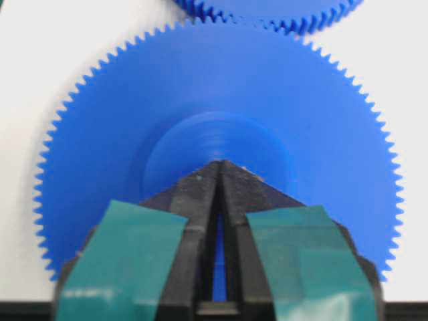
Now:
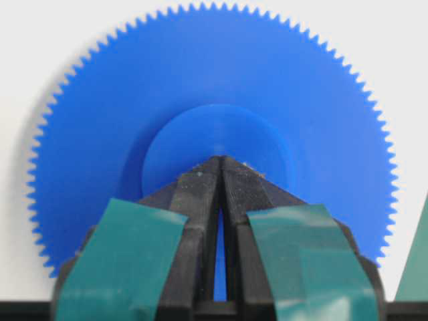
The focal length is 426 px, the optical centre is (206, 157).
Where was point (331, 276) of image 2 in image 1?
on the gripper
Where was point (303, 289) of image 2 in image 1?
on the gripper
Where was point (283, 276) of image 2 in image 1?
on the gripper
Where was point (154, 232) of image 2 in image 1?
moved
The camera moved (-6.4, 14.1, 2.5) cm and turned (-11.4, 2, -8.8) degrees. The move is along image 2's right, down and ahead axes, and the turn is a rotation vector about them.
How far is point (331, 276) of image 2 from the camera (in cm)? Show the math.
Same point in image 1: it moves with the camera, so can't triangulate
Depth ~ 6.7 cm
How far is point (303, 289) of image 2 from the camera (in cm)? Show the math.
Same point in image 1: it moves with the camera, so can't triangulate
Depth ~ 6.4 cm
